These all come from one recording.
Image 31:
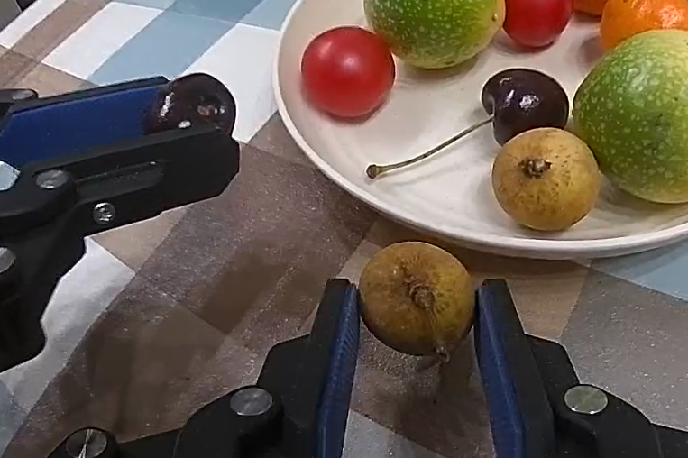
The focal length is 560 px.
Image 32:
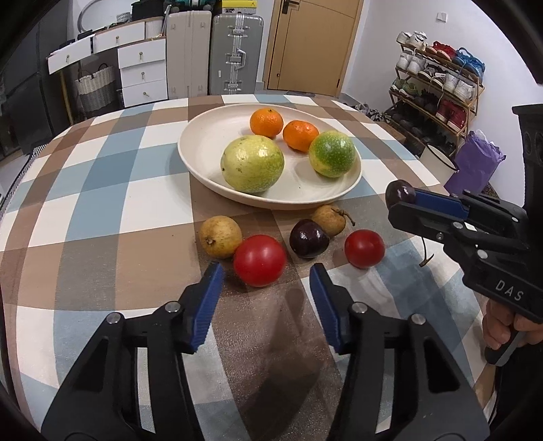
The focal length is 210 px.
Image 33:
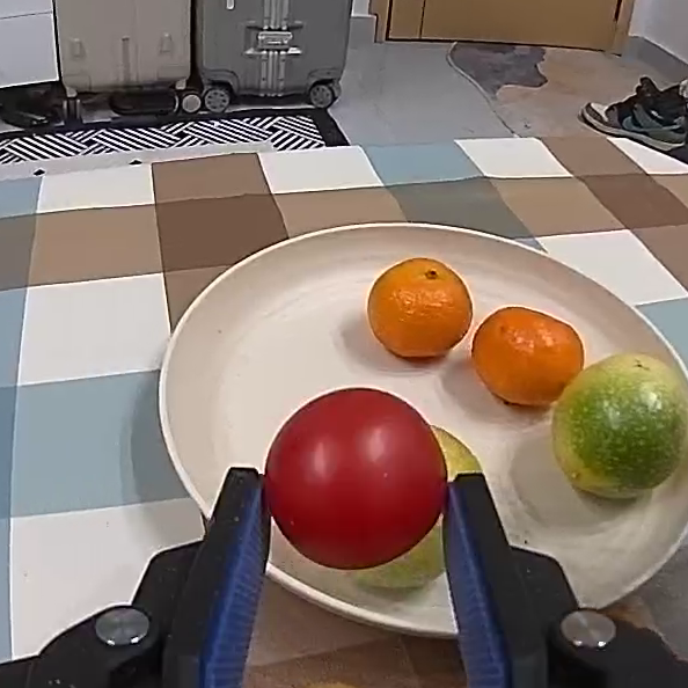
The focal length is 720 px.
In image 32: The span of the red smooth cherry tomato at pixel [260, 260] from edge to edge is 3.0 centimetres.
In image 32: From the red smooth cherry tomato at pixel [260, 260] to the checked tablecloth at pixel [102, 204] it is 16.1 centimetres.
